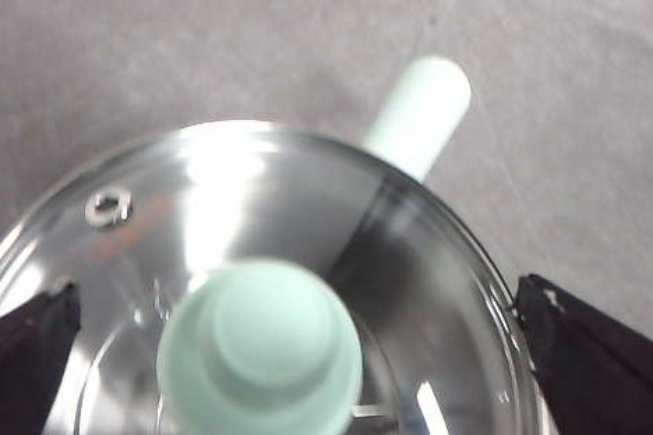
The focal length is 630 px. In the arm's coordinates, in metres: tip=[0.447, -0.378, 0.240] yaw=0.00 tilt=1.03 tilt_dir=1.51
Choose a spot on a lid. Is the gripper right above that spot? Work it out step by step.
Lid: pixel (249, 299)
Going straight down, the gripper lands at: (295, 339)
Error right in the image ≈ -0.011 m
Error up in the image ≈ 0.008 m
Image right, in the arm's axes = (cos(yaw), sin(yaw)) = (cos(0.00), sin(0.00)) = (1.000, 0.000)
Image up, in the arm's axes = (-sin(yaw), cos(yaw)) = (0.000, 1.000)
Move = error right × image right + error up × image up = -0.011 × (1.000, 0.000) + 0.008 × (0.000, 1.000) = (-0.011, 0.008) m
Goal = tip + move = (0.447, -0.378) + (-0.011, 0.008) = (0.436, -0.370) m
Distance to move = √((-0.011)² + 0.008²) = 0.014 m
Lined up (within 0.02 m)? 0.014 < 0.02, so yes
